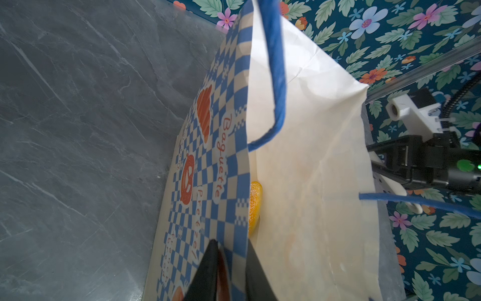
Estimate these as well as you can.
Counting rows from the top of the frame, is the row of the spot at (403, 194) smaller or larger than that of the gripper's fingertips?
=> Smaller.
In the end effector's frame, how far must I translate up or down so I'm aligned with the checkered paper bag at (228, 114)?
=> 6 centimetres up.
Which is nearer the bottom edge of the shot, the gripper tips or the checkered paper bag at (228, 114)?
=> The gripper tips.
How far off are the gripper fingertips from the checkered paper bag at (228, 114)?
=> About 7 centimetres.
